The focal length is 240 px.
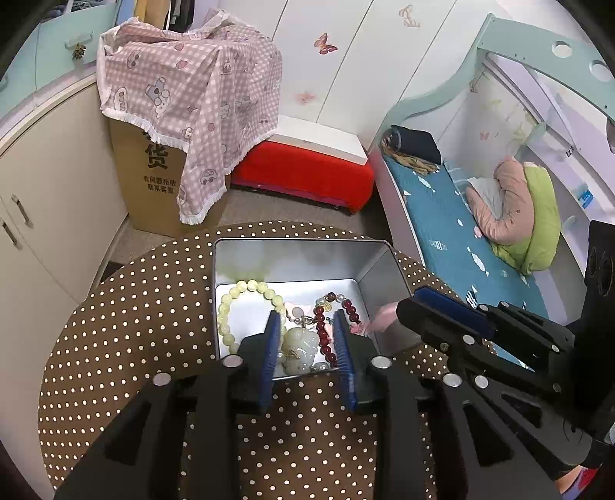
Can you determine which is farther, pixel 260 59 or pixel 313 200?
pixel 313 200

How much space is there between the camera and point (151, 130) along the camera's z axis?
51.0 cm

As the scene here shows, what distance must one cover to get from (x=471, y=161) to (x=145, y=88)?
1.948 metres

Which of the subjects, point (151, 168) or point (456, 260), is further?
point (456, 260)

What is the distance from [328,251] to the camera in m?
0.191

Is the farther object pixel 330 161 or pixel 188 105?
pixel 330 161

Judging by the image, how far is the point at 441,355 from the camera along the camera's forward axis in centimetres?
22.9

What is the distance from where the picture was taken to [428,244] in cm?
83.7

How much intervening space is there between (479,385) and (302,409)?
0.141 metres

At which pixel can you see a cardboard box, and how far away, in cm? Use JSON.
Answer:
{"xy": [154, 181], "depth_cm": 74.9}

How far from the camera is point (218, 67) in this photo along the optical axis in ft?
1.437

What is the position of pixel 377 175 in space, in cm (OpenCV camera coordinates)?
(39.6, -47.4, 126.7)

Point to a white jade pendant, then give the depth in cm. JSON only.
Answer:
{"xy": [302, 346], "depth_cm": 18.3}

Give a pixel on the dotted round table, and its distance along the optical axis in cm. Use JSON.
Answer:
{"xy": [135, 327], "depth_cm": 15.6}

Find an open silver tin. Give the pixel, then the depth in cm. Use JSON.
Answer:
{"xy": [300, 262], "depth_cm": 19.8}

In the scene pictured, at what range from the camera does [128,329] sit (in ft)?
0.500

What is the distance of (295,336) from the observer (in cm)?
18.7

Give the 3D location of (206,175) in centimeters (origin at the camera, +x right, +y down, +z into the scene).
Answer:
(-30.2, -24.5, 63.3)

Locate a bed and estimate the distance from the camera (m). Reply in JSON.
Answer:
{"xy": [454, 239], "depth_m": 0.930}

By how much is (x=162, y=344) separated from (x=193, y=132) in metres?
0.578

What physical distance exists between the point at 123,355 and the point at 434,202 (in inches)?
49.57

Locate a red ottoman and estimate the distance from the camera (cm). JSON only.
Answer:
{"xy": [308, 169], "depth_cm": 117.3}

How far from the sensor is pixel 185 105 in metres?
0.488
